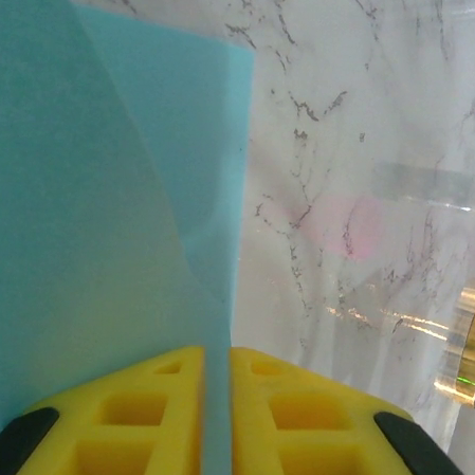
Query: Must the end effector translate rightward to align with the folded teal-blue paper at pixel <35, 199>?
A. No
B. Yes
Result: A
